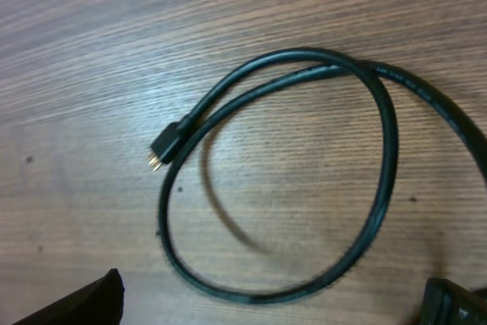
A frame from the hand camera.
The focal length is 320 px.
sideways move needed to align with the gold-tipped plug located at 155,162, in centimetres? left by 7.4 centimetres
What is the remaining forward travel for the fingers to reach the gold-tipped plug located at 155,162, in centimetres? approximately 10.4 centimetres
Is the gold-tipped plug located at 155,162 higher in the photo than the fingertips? yes
